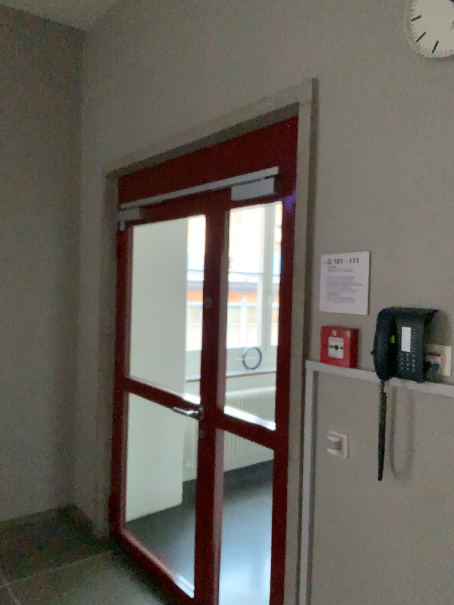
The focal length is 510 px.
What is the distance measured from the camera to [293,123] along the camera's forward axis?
2.03 metres

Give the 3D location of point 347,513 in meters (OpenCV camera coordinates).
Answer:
(0.42, 0.74, 1.74)

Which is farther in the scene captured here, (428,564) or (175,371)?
(175,371)

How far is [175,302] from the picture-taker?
3.83 m

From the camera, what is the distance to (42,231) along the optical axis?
3514 millimetres

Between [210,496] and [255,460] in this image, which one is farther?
[255,460]

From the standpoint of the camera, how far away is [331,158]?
1.82 m

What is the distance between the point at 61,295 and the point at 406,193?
2690 millimetres

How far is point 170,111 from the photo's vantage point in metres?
2.67

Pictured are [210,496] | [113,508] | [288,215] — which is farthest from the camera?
[113,508]

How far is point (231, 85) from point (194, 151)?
41cm

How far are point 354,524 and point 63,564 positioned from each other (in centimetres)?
208

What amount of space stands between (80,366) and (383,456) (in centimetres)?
247

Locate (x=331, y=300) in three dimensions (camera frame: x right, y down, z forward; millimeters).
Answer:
(371, 15, 1802)

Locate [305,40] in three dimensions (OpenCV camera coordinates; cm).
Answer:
(30, -96, 191)

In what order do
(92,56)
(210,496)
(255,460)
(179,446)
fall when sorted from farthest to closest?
(255,460), (179,446), (92,56), (210,496)

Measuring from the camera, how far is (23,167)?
3416 millimetres

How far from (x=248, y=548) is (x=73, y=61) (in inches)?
138

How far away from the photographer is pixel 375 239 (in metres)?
1.67

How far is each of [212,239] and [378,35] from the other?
1.14 metres

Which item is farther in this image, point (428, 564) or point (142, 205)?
point (142, 205)

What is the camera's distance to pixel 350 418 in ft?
5.71

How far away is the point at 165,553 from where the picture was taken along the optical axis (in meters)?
3.13
